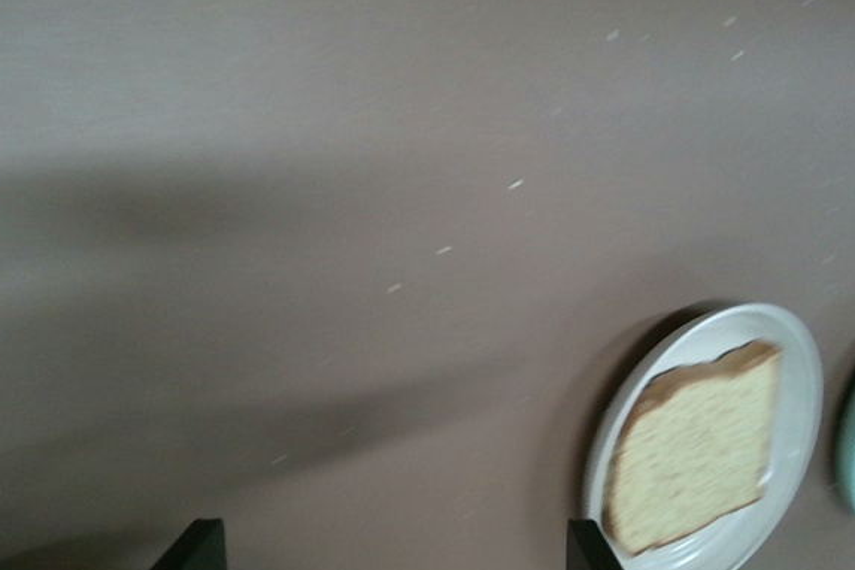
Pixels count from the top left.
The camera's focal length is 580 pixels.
Prompt: Can you see if the bread slice is left of the fingertips?
A) No
B) Yes
Response: A) No

Prompt: depth of the bread slice
A) 37.1 cm
B) 20.1 cm
Response: A) 37.1 cm

